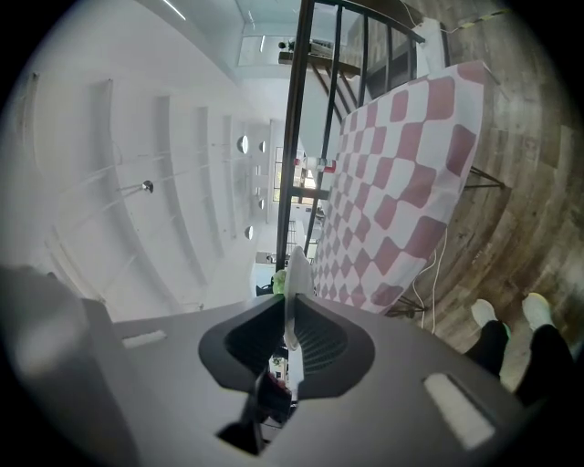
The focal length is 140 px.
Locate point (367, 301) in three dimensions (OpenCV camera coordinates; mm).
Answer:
(219, 212, 362)

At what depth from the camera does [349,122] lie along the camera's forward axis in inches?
21.01

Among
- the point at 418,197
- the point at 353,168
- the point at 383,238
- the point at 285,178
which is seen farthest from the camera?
the point at 285,178

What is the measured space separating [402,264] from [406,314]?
1.052 meters

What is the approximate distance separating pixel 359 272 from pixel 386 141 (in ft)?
1.345

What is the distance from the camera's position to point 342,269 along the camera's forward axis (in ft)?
1.854

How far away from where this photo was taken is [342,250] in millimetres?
584

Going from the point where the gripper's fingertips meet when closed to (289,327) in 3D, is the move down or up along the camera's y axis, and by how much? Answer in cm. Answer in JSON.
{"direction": "down", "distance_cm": 3.0}

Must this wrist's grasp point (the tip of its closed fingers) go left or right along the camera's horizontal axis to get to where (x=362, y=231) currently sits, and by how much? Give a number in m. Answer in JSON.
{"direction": "right", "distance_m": 0.237}

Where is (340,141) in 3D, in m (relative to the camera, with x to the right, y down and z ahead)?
(0.248, -0.474, 0.643)

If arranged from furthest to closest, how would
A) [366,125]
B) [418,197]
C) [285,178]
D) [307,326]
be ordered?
[285,178] → [366,125] → [418,197] → [307,326]

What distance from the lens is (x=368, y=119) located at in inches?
15.04

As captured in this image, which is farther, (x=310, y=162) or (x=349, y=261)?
(x=310, y=162)

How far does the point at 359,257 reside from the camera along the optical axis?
44.6cm

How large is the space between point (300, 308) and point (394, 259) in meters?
0.300

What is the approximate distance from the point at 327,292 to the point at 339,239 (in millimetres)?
313

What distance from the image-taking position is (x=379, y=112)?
1.034ft

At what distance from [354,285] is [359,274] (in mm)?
49

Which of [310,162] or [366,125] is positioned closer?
[366,125]

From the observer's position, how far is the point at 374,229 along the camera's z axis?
0.373 m

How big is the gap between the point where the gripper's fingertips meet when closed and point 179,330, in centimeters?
7.7

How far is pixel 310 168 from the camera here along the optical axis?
636 mm

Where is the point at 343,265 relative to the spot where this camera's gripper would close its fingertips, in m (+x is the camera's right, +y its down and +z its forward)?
(0.217, 0.095, 0.456)

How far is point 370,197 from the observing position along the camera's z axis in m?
0.398

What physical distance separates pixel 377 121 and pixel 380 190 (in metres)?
0.232

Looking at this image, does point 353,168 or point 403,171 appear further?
point 353,168

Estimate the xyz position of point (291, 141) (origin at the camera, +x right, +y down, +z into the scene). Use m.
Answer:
(-0.015, -0.523, 0.733)
